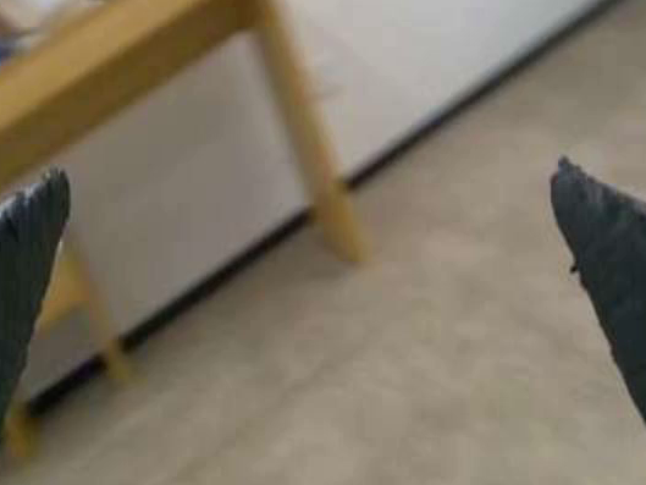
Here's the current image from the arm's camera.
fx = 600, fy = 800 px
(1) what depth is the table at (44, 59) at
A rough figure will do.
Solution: The table at (44, 59) sits about 1.4 m away.
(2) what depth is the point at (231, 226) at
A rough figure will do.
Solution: The point at (231, 226) sits about 2.0 m away.
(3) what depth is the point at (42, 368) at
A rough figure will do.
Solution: The point at (42, 368) sits about 1.9 m away.
